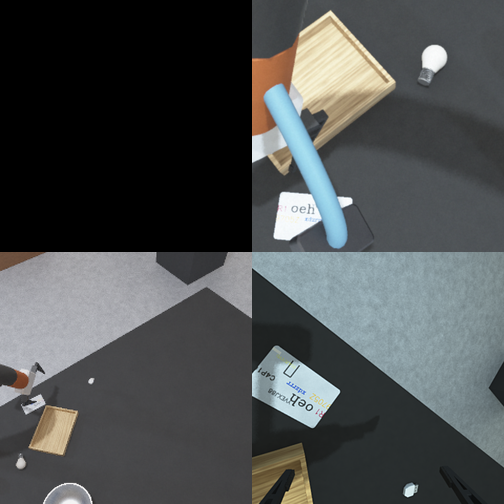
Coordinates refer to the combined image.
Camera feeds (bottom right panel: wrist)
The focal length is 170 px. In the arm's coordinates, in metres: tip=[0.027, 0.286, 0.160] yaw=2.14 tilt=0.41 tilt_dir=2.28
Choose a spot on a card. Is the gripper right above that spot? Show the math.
Card: at (291, 387)
Where the gripper would land: (331, 419)
Error right in the picture ≈ -0.042 m
Error up in the picture ≈ 0.045 m
Picture right, in the arm's axes = (cos(yaw), sin(yaw)) = (cos(2.14), sin(2.14)) = (-0.539, 0.842)
Picture up, in the arm's axes = (-sin(yaw), cos(yaw)) = (-0.842, -0.539)
Move = error right * picture right + error up * picture up = -0.042 * (-0.539, 0.842) + 0.045 * (-0.842, -0.539) = (-0.015, -0.060) m
Goal = tip + move = (0.027, 0.286) + (-0.015, -0.060) = (0.012, 0.226) m
Length of the move = sqrt((-0.015)^2 + (-0.060)^2) = 0.062 m
Lined up (within 0.02 m)? 0.062 >= 0.02, so no
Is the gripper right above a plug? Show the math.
Plug: at (410, 489)
Where the gripper would land: (331, 419)
Error right in the picture ≈ 0.125 m
Error up in the picture ≈ -0.145 m
Picture right, in the arm's axes = (cos(yaw), sin(yaw)) = (cos(2.14), sin(2.14)) = (-0.539, 0.842)
Picture up, in the arm's axes = (-sin(yaw), cos(yaw)) = (-0.842, -0.539)
Move = error right * picture right + error up * picture up = 0.125 * (-0.539, 0.842) + (-0.145) * (-0.842, -0.539) = (0.055, 0.183) m
Goal = tip + move = (0.027, 0.286) + (0.055, 0.183) = (0.082, 0.469) m
Length of the move = sqrt(0.055^2 + 0.183^2) = 0.191 m
Lined up (within 0.02 m)? 0.191 >= 0.02, so no
